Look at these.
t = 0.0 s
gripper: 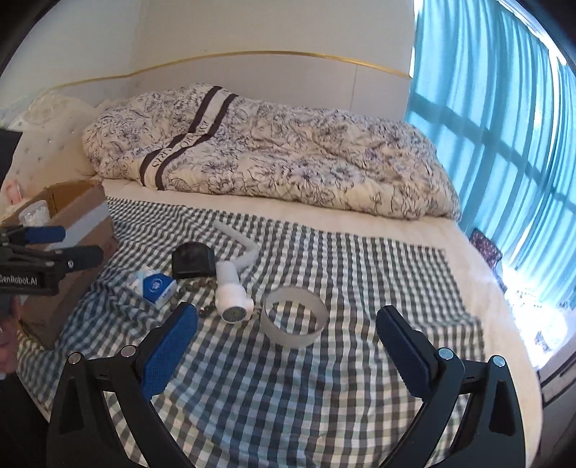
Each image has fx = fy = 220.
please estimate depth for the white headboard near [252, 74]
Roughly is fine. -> 105 centimeters.
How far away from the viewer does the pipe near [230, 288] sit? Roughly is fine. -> 28 centimeters.
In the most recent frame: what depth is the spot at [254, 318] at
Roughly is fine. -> 28 centimeters.
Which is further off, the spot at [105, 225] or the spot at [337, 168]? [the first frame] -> The spot at [337, 168].
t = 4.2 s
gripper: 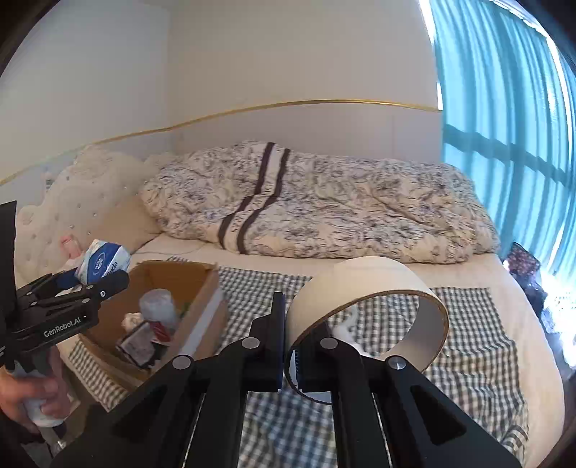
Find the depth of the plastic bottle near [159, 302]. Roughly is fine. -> 32 centimeters.
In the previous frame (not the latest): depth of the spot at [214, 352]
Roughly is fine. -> 24 centimeters.
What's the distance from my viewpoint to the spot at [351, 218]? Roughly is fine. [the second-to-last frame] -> 54 centimeters.
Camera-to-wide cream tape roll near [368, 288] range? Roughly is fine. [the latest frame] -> 8 centimeters.
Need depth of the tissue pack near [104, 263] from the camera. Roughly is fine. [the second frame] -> 15 centimeters.
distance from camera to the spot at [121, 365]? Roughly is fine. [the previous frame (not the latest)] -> 5 centimeters.
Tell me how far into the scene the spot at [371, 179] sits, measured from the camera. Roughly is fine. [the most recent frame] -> 89 centimeters.
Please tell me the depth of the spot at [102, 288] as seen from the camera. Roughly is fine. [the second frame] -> 13 centimeters.
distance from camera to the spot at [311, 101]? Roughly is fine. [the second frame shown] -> 120 centimeters.
